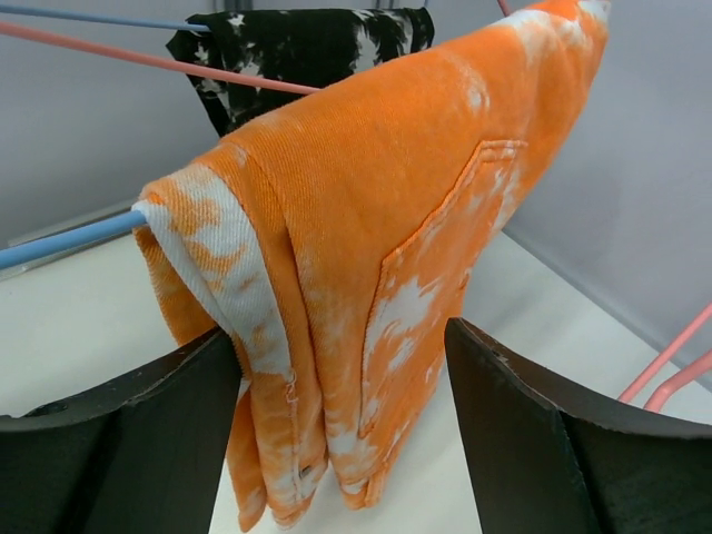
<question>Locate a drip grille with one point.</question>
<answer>no drip grille in this image</answer>
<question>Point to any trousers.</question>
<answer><379, 223></answer>
